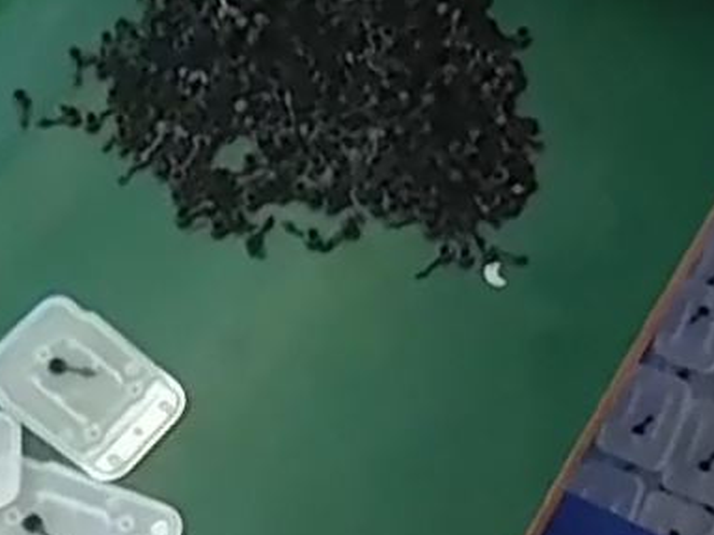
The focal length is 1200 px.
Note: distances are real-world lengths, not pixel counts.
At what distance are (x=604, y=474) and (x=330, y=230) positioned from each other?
1.092 feet

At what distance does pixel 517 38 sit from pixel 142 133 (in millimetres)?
158

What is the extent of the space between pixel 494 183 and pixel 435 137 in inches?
1.17

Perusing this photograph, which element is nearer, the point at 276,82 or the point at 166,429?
the point at 166,429

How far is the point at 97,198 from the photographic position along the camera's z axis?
1.507ft

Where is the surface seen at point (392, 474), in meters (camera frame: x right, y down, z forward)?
(0.012, 0.071, 0.411)

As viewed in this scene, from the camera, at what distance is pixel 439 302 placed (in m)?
0.440

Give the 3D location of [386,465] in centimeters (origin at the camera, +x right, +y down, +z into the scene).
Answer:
(1.0, 6.8, 41.2)

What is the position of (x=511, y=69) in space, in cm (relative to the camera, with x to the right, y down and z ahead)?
(6.2, -8.0, 48.3)

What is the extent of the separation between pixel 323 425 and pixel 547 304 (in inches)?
3.72

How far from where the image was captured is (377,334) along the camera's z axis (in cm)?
43.4

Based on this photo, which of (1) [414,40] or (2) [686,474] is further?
(2) [686,474]

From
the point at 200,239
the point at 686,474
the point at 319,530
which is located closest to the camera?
the point at 319,530

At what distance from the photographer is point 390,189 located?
457 millimetres

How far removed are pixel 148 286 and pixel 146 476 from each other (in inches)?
2.92

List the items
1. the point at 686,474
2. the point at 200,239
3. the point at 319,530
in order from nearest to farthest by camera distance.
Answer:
1. the point at 319,530
2. the point at 200,239
3. the point at 686,474

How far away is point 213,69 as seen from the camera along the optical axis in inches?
18.97

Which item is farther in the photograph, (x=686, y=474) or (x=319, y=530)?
(x=686, y=474)

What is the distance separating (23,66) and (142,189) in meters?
0.079

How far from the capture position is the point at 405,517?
40.5 centimetres

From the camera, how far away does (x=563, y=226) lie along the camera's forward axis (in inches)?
17.88

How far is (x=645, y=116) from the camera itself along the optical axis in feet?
1.587

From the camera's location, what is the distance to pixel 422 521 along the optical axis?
0.405 metres
